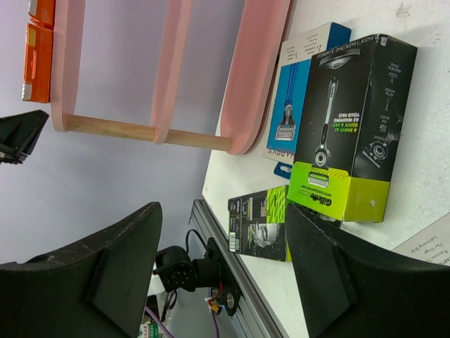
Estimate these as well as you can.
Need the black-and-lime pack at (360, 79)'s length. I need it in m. It comes to about 0.181 m.
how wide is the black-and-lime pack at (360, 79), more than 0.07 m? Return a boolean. True
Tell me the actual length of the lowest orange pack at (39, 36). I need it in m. It comes to about 0.097 m.
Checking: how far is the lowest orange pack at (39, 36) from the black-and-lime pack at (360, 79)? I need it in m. It comes to 0.398 m.
